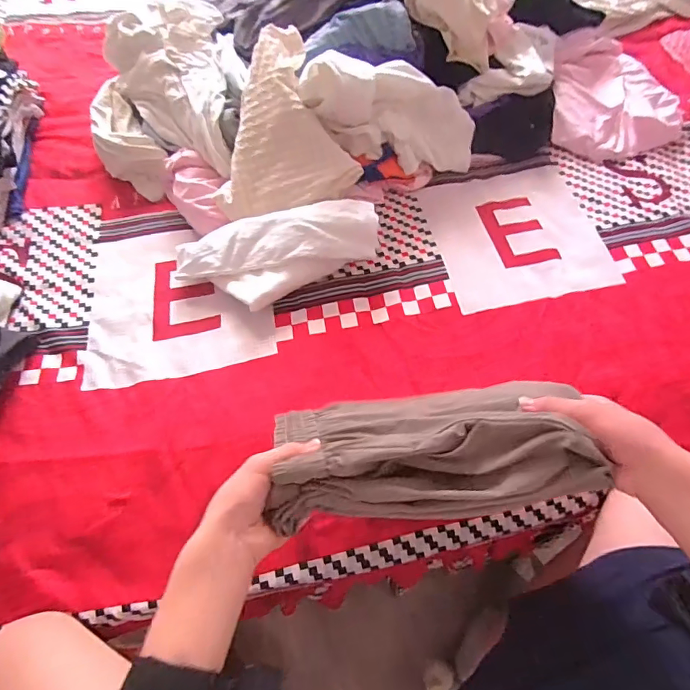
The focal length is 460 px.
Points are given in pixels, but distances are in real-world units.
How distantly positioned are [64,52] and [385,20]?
820 mm

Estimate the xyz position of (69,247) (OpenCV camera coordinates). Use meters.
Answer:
(-0.496, -0.176, 0.821)

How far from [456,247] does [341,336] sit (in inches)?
10.74

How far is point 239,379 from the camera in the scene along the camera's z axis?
67.5cm

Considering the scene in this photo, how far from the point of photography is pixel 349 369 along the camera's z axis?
0.692 metres

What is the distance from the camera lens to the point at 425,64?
0.920 m

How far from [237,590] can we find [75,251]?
707mm

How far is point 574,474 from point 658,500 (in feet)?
0.243

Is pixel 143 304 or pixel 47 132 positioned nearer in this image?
pixel 143 304

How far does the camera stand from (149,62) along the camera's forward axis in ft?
2.823

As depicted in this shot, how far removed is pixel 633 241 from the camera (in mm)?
817

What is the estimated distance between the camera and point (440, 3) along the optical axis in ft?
2.756

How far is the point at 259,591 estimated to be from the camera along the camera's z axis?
576 mm

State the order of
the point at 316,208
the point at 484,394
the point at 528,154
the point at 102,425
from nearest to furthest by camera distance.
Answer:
1. the point at 484,394
2. the point at 102,425
3. the point at 316,208
4. the point at 528,154

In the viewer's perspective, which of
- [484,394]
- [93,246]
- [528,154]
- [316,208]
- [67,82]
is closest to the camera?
[484,394]

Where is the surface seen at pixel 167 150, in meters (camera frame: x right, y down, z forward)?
(-0.344, -0.377, 0.882)

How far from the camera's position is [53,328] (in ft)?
2.382

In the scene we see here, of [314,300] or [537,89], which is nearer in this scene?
[314,300]

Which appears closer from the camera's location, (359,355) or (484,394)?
(484,394)

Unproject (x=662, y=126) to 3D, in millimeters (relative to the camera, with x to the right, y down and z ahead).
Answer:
(642, -443, 922)

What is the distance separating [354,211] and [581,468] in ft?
1.699

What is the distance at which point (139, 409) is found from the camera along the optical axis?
64.6 centimetres

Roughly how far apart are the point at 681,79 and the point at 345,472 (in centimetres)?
123.3
